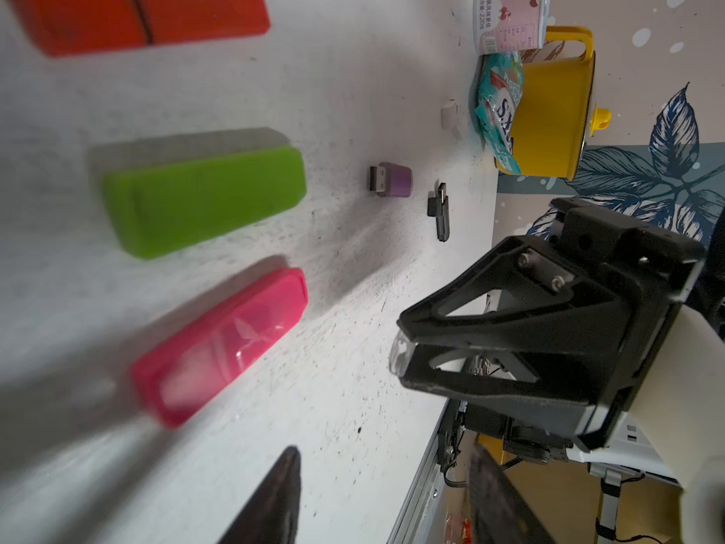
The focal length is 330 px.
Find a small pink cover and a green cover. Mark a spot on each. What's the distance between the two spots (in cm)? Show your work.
Small pink cover: pixel (194, 365), depth ≈ 8.5 cm
Green cover: pixel (177, 205), depth ≈ 7.5 cm
Offset in the image plane ≈ 3.7 cm
Depth offset = 8.5 - 7.5 = 1.0 cm
Distance = sqrt(offset in the image plane^2 + depth offset^2) = sqrt(3.7^2 + 1.0^2) = 3.8 cm
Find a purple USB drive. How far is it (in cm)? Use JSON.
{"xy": [390, 178], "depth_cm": 17.9}
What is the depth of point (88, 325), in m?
0.069
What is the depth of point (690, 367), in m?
0.119
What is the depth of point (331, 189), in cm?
14.2
